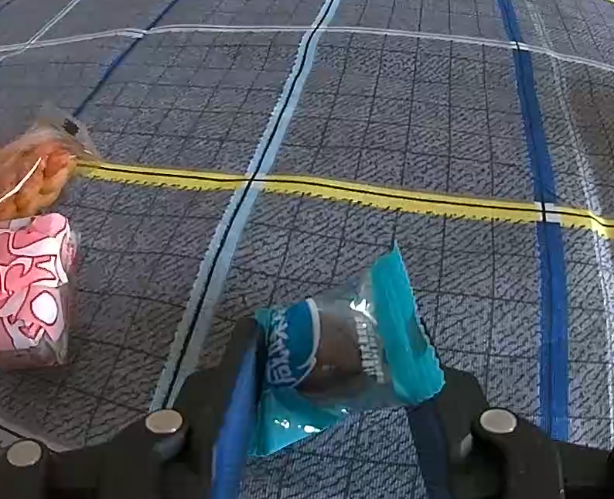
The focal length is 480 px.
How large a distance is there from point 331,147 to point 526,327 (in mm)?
96

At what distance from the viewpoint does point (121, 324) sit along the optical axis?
14.0 cm

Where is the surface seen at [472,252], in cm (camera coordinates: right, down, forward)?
(5.2, 0.2, 14.4)

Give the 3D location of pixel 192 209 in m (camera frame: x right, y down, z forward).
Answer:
(-0.041, -0.014, 0.165)

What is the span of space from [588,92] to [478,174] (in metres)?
0.088

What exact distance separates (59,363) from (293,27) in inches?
7.79

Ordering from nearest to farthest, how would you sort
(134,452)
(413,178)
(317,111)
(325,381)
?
1. (134,452)
2. (325,381)
3. (413,178)
4. (317,111)

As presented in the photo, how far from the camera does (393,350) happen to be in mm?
94

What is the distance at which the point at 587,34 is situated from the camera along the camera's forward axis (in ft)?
0.721

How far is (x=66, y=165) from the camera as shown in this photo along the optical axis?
0.168 metres

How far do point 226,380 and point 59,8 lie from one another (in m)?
0.341

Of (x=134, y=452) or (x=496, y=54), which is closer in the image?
(x=134, y=452)

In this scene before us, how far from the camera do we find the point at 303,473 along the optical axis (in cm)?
11.2

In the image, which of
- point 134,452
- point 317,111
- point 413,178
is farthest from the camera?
point 317,111

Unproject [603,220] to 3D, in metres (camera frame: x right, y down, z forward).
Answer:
(0.106, -0.008, 0.146)

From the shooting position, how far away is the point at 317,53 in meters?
0.216

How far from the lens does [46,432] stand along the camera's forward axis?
0.120 meters

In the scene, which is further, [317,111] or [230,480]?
[317,111]

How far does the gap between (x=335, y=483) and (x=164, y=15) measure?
27.0 centimetres

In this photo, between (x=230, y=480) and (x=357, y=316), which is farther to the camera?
(x=357, y=316)

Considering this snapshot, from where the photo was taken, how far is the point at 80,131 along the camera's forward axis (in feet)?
0.626

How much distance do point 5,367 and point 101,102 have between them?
0.137 m

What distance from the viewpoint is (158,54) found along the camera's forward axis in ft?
0.751
